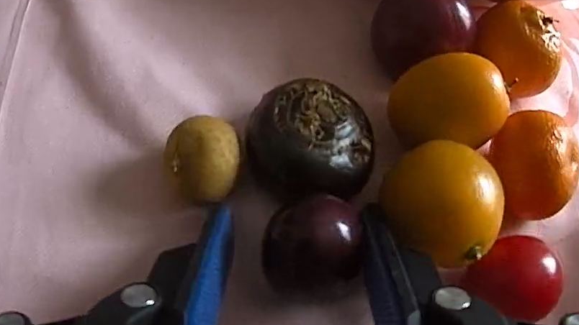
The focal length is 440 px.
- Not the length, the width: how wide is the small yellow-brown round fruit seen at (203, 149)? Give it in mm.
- Around 21 mm across.
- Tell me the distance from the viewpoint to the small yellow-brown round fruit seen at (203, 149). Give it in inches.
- The camera is 4.6 in from the small yellow-brown round fruit seen at (203, 149).
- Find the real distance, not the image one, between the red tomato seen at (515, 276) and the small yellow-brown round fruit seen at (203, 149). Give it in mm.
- 93 mm
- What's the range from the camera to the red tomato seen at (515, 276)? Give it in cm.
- It's 10.4 cm away.
